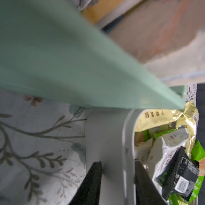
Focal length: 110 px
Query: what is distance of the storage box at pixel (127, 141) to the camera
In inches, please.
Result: ~3.2 inches
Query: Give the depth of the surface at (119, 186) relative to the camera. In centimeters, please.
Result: ~8.1 centimeters
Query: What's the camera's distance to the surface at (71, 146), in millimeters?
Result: ~111 millimeters
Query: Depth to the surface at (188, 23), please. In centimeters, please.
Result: ~3.6 centimeters
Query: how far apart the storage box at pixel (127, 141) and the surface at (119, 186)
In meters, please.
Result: ~0.030 meters
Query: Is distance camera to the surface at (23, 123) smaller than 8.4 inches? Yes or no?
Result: yes
